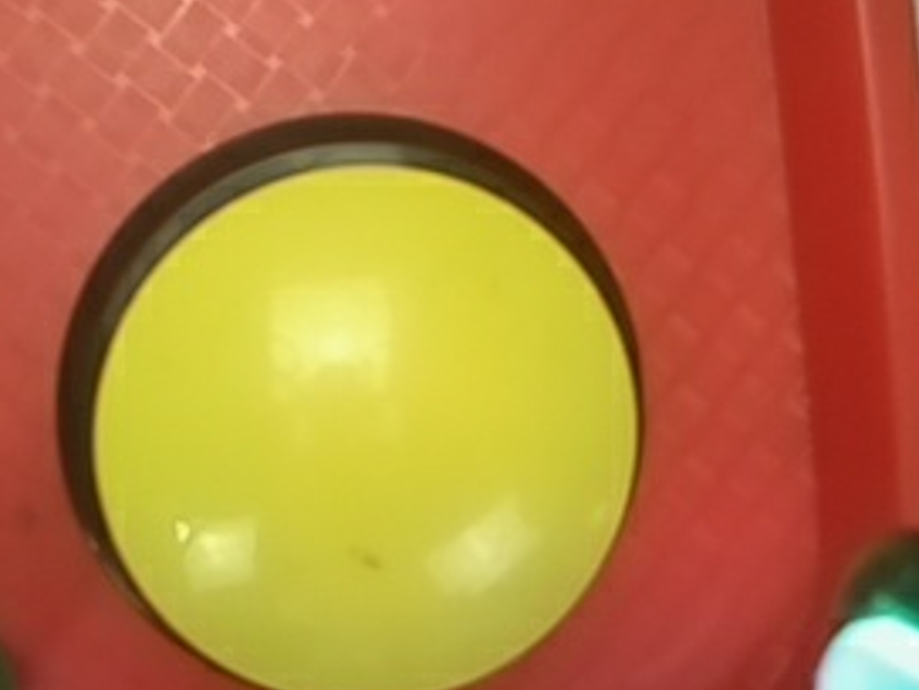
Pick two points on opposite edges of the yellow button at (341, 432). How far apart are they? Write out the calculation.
Actual size ≈ 6.9 cm
Endpoints: (92, 432), (636, 432)
Size in the image = 636 - 92 = 544 px
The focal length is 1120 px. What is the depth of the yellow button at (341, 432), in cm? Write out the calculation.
Distance from the camera = focal length * actual size / size in the image = 1120 * 6.9 / 544 = 14.2 cm
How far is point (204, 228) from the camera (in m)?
0.136
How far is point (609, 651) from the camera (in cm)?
18.4
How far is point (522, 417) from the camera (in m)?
0.141
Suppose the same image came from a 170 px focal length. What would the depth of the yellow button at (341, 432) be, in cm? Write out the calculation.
Distance from the camera = focal length * actual size / size in the image = 170 * 6.9 / 544 = 2.2 cm
